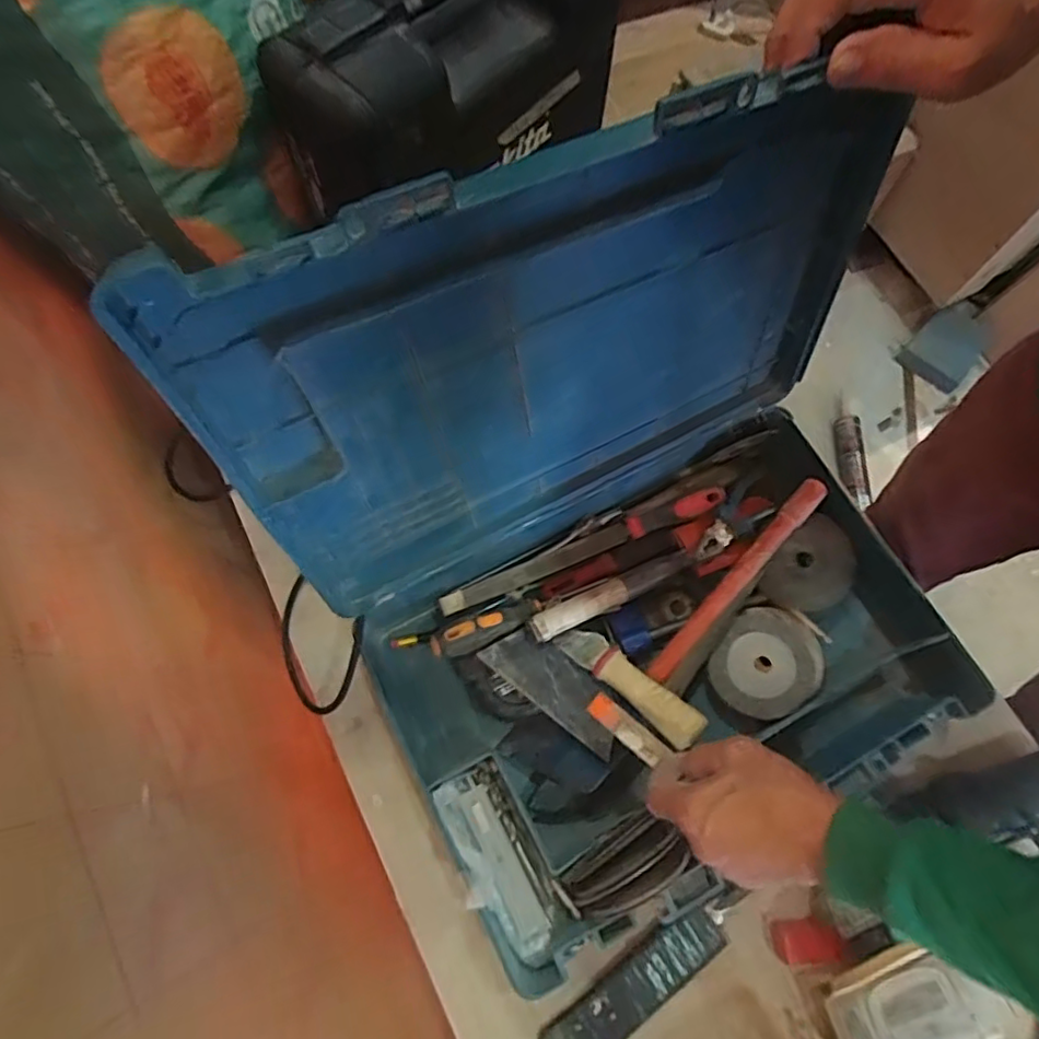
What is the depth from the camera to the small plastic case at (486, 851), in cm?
53.4
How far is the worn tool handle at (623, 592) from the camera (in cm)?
62.4
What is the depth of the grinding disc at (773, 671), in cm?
63.1
